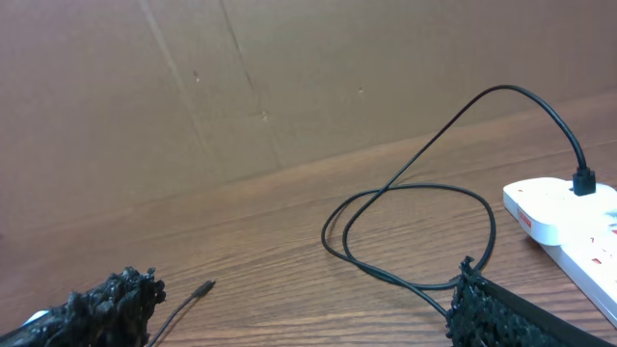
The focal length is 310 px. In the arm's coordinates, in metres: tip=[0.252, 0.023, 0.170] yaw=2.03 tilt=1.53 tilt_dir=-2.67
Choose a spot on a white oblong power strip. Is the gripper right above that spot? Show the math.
White oblong power strip: pixel (565, 217)
Spot straight below the gripper: below the image
Gap right in the image ≈ 0.182 m
Gap up in the image ≈ 0.143 m
Image right, in the arm's axes = (cos(yaw), sin(yaw)) = (cos(2.03), sin(2.03)) = (-0.443, 0.896)
Image up, in the arm's axes = (-sin(yaw), cos(yaw)) = (-0.896, -0.443)
Move = gap right * image right + gap up * image up = 0.182 * (-0.443, 0.896) + 0.143 * (-0.896, -0.443) = (-0.209, 0.100) m
Goal = tip + move = (0.252, 0.023) + (-0.209, 0.100) = (0.043, 0.123) m
Length of the move = sqrt((-0.209)^2 + 0.100^2) = 0.232 m
Lined up (within 0.02 m)? 0.232 >= 0.02, so no
